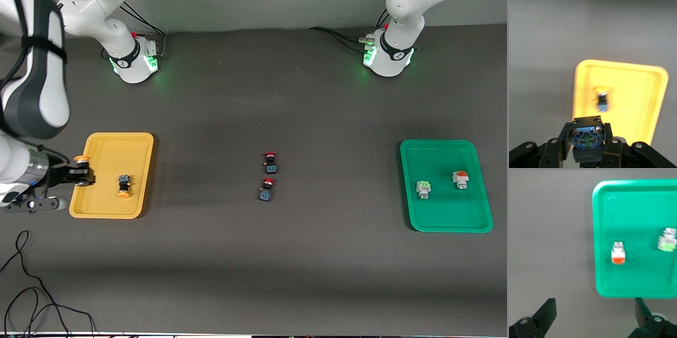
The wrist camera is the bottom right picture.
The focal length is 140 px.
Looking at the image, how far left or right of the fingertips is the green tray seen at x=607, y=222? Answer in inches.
0.7 in to the right
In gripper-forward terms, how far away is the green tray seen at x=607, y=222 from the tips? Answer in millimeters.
218 mm
